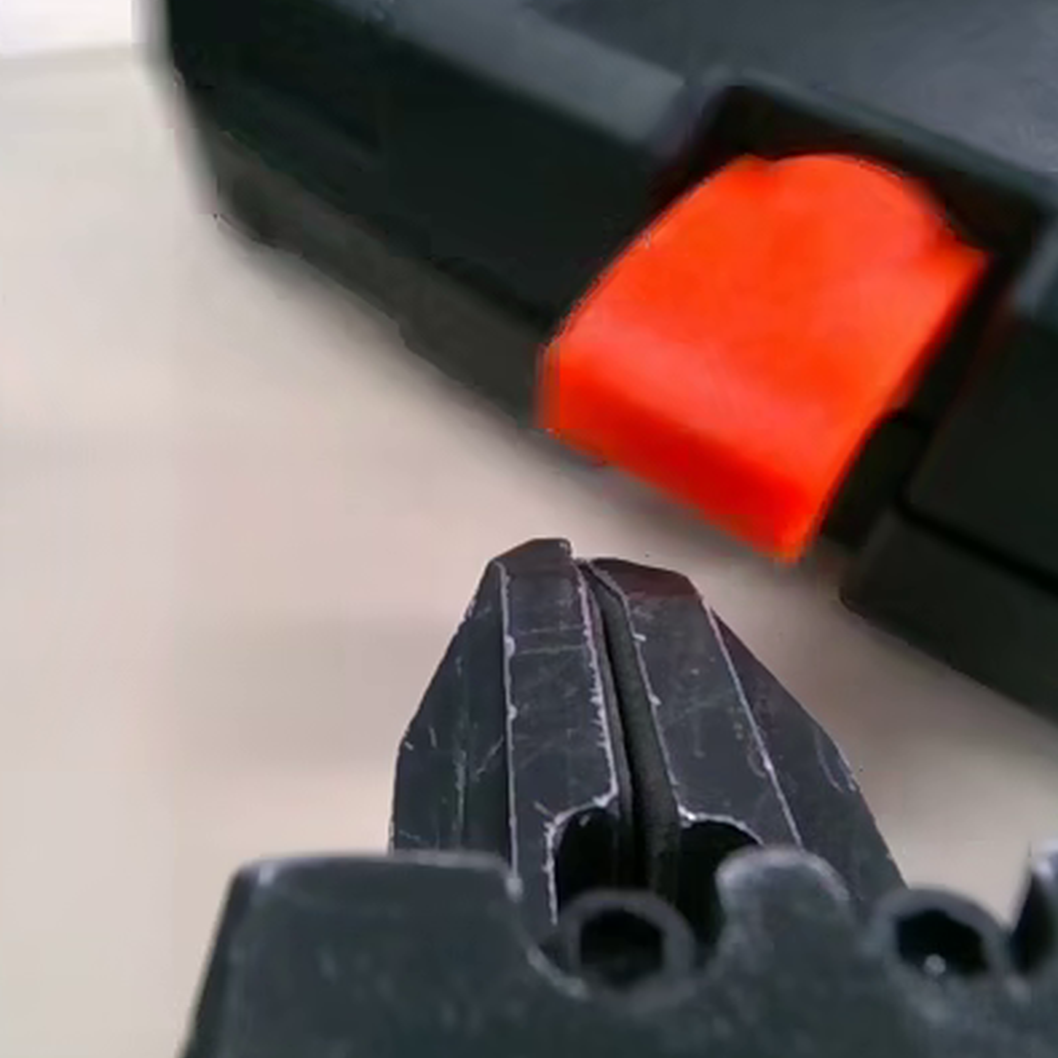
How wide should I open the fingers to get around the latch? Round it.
3 cm
